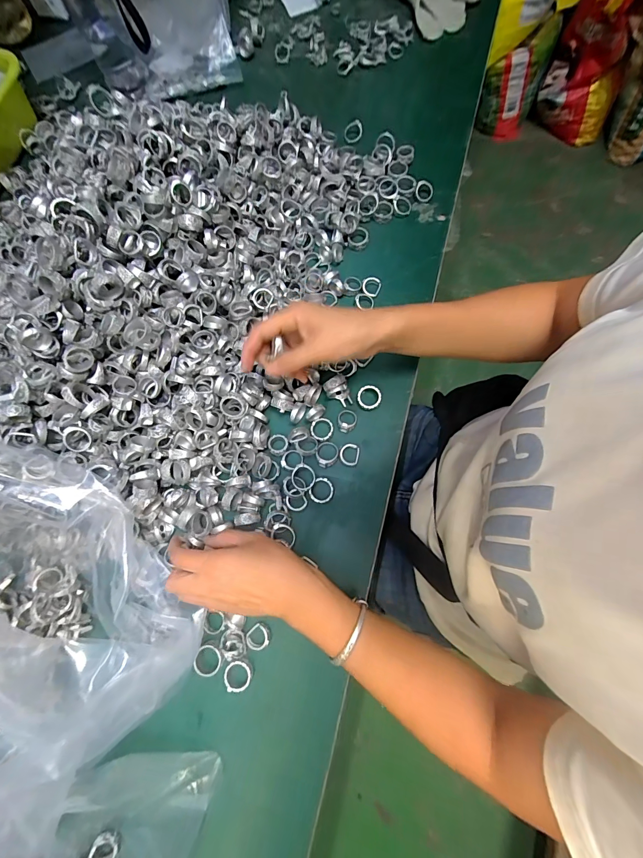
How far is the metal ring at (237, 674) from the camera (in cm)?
34.6
